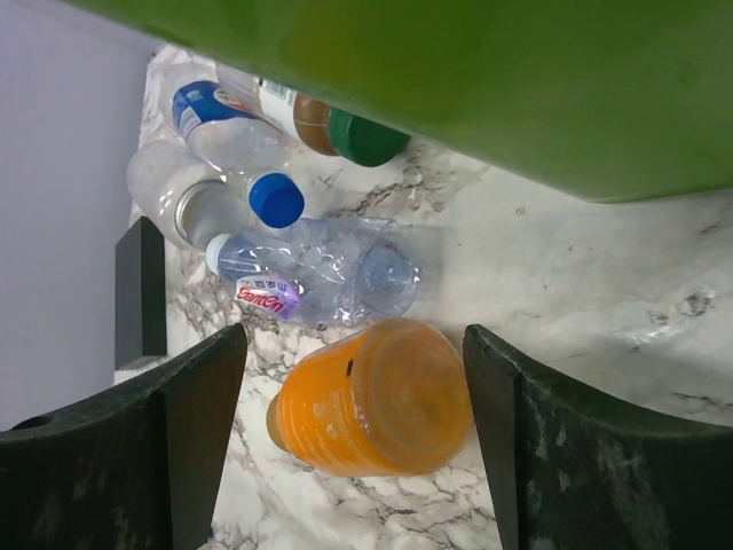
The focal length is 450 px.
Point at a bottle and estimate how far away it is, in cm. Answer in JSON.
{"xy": [375, 403], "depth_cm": 16.7}
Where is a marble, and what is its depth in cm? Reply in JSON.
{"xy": [614, 295], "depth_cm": 16.6}
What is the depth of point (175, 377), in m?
0.100
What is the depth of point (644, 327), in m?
0.158
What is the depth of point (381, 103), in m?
0.094
